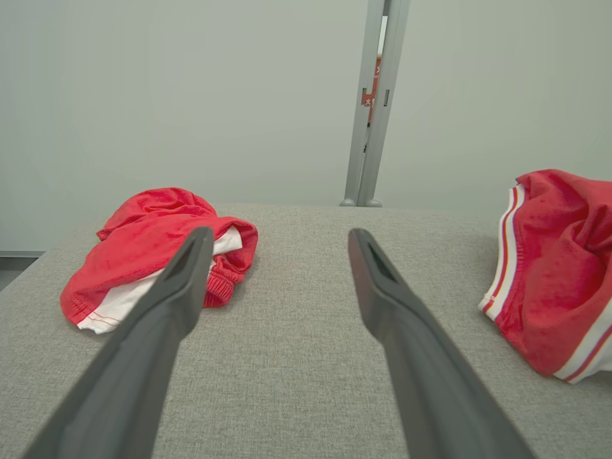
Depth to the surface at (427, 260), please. 0.372 m
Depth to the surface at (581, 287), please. 0.251 m
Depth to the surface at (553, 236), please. 0.298 m
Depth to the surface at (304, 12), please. 0.625 m
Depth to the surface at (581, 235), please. 0.255 m
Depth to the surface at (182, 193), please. 0.405 m
